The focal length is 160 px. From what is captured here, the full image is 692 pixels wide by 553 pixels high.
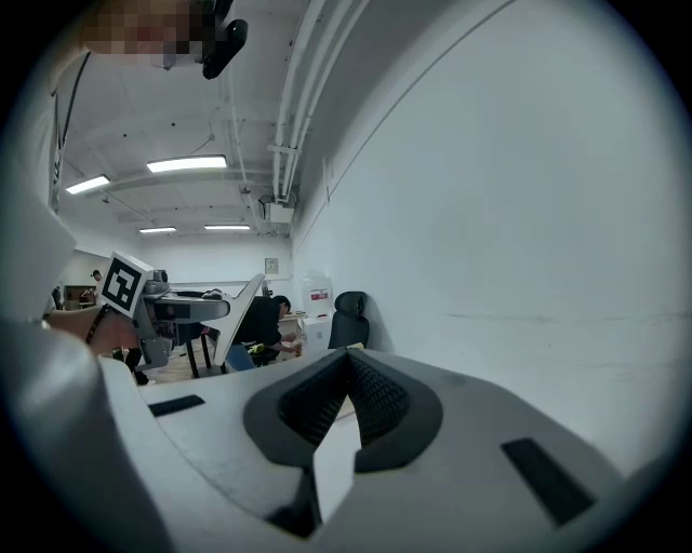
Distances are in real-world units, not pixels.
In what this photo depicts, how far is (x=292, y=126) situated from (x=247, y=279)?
615.5 centimetres

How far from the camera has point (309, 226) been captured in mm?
2790

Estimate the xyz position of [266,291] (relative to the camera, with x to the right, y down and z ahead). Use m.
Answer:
(-2.842, 0.670, 5.381)

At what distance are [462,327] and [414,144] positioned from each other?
789 mm

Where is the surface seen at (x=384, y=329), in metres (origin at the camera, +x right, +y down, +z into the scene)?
(0.214, 0.334, 0.897)

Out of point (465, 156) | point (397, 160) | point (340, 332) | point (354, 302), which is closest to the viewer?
point (465, 156)

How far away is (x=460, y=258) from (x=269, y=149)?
2117mm

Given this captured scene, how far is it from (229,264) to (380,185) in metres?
6.828

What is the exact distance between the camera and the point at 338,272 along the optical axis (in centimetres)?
154.8

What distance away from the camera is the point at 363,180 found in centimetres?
104.7

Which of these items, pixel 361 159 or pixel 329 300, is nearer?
pixel 361 159

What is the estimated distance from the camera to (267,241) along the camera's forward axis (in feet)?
20.670

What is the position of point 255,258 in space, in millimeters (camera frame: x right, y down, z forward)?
(-3734, -548, 6137)

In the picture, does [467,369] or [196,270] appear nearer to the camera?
[467,369]

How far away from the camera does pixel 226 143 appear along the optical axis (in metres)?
2.004

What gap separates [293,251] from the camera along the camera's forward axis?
5.589 metres

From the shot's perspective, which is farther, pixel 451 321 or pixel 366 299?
pixel 366 299

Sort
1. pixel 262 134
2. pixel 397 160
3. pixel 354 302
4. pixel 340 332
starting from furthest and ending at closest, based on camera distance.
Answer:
pixel 262 134 > pixel 340 332 > pixel 354 302 > pixel 397 160

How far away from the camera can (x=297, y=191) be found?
12.368 ft

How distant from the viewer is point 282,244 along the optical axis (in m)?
6.601

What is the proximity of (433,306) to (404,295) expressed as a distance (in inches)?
6.48

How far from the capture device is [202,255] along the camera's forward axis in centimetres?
514.1

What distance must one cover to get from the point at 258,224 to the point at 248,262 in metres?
1.840
